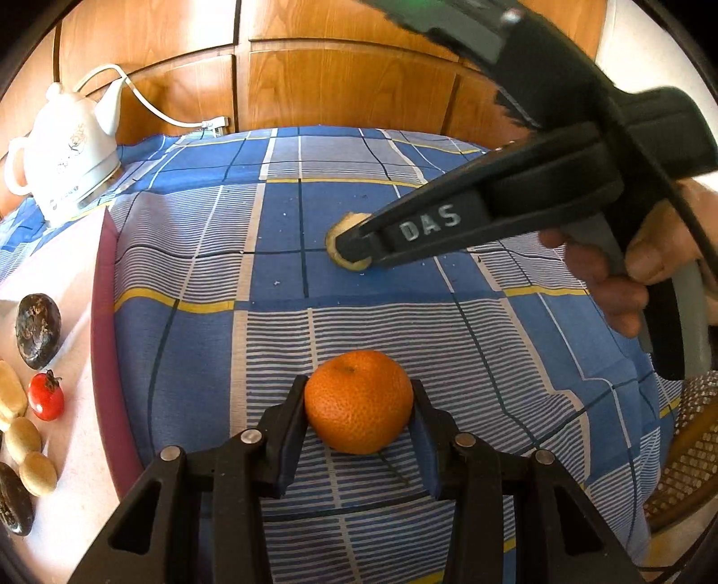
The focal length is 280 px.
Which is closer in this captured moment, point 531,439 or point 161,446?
point 161,446

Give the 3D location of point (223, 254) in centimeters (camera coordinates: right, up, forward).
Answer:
(-9.0, 4.0, 16.9)

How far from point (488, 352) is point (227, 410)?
0.142 meters

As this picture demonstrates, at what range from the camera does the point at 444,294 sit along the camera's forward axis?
6.83 inches

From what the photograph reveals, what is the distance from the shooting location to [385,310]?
0.519 ft

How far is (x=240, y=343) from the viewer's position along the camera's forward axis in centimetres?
13.1

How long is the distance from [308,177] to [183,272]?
0.161 m

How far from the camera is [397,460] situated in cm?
10.2

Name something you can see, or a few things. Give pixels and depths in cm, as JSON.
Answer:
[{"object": "blue plaid cloth", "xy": [189, 252], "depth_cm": 16.7}, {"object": "mandarin", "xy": [359, 401], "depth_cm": 8.7}]

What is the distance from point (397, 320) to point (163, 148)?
46.3 centimetres

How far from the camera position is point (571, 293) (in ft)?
0.648

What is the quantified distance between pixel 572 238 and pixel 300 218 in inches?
7.33

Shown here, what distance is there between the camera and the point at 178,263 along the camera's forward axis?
15.6cm

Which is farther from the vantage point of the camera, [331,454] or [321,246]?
[321,246]

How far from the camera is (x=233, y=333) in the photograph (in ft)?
0.439

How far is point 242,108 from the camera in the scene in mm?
336

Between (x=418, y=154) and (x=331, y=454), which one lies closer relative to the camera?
(x=331, y=454)

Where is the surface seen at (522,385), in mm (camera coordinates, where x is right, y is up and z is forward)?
(95, -41, 134)
